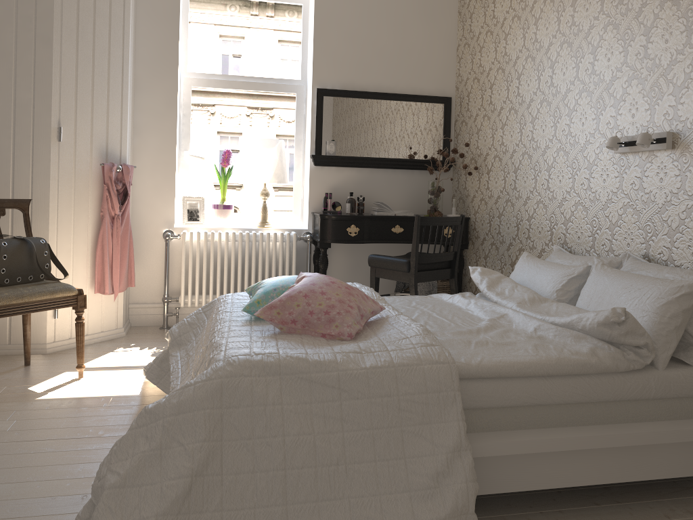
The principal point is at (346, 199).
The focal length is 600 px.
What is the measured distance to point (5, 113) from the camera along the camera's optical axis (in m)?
3.37

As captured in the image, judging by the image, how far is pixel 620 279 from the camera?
226 centimetres

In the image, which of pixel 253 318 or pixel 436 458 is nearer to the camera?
pixel 436 458

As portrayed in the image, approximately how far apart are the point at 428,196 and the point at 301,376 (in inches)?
112

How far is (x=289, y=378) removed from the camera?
1.67 metres

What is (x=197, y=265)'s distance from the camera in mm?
4085

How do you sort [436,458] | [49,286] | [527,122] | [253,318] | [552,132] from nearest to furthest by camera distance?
1. [436,458]
2. [253,318]
3. [49,286]
4. [552,132]
5. [527,122]

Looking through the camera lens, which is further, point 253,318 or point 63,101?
point 63,101

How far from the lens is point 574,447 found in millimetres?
1775

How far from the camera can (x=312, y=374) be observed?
5.49 ft

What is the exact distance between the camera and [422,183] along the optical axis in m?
4.60

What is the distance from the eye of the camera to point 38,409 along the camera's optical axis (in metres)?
2.59

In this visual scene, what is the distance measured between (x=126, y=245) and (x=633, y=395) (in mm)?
3043

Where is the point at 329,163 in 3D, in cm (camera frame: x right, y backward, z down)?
(-12, -440, -27)

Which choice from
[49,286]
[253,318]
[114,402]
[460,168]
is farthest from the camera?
[460,168]

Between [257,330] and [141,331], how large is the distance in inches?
90.5

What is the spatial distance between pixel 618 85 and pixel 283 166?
236 cm

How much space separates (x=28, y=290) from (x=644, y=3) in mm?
3092

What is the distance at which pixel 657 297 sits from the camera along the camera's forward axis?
2052 millimetres

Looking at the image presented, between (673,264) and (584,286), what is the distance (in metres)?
0.35

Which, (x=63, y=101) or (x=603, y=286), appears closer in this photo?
(x=603, y=286)

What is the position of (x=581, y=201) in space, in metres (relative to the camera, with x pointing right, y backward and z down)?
(1.19, -3.01, 0.01)

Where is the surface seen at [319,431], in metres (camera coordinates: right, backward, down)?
(-0.07, -1.61, 0.63)
